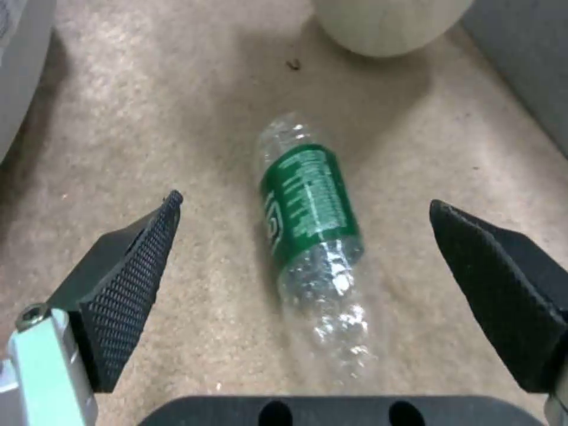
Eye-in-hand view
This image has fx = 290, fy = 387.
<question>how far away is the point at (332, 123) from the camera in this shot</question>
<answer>Its depth is about 32.6 cm.</answer>
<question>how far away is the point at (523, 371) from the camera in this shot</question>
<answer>Its depth is about 7.7 cm.</answer>
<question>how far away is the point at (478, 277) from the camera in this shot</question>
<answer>Its depth is about 9.3 cm.</answer>
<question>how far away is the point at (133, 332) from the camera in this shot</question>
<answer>Its depth is about 8.9 cm.</answer>
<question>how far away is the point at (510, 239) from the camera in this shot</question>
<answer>Its depth is about 8.8 cm.</answer>
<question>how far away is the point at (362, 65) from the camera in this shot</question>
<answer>Its depth is about 37.4 cm.</answer>
